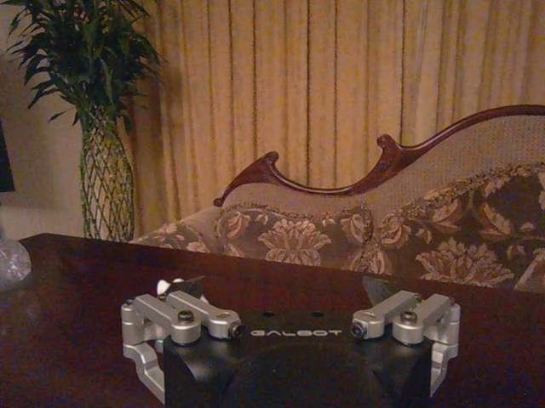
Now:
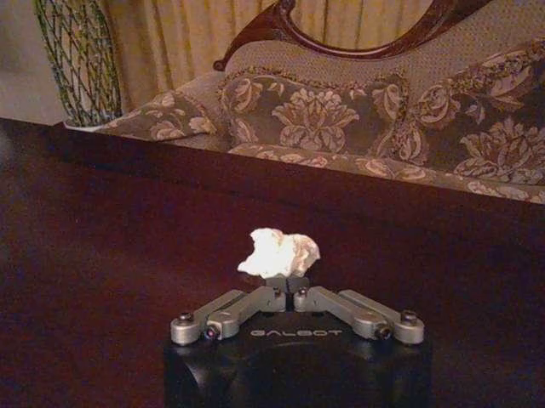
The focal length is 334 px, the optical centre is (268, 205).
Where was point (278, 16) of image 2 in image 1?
[265, 165]
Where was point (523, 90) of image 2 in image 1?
[456, 217]
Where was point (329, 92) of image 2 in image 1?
[306, 221]
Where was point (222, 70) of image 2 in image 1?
[221, 205]
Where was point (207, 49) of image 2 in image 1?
[211, 190]
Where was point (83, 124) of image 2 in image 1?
hidden
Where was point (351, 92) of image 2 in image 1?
[323, 221]
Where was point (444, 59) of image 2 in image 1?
[397, 195]
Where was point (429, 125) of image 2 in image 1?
[388, 245]
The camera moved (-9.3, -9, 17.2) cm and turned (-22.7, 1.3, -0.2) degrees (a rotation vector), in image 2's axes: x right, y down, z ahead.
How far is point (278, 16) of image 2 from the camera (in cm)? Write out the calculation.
Same point in image 1: (265, 165)
Lens distortion: small
Corrected for the turn = (265, 165) rotated by (22.7, -1.3, 0.2) degrees = (257, 16)
Parallax in x = 257 - 278 = -21 px
Pixels from centre = 257 - 268 = -11 px
Depth = (focal length * move right - pixels from centre * move ahead) / parallax = (334 * (-9.3) - (-11) * 17.2) / (-21) = (-3106.2 - (-189.2)) / (-21) = -2917 / (-21) = 138.9 cm
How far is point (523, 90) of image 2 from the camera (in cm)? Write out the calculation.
Same point in image 1: (456, 217)
Lens distortion: small
Corrected for the turn = (456, 217) rotated by (22.7, -1.3, 0.2) degrees = (458, 81)
Parallax in x = 458 - 523 = -65 px
Pixels from centre = 458 - 268 = 190 px
Depth = (focal length * move right - pixels from centre * move ahead) / parallax = (334 * (-9.3) - 190 * 17.2) / (-65) = (-3106.2 - 3268) / (-65) = -6374.2 / (-65) = 98.1 cm
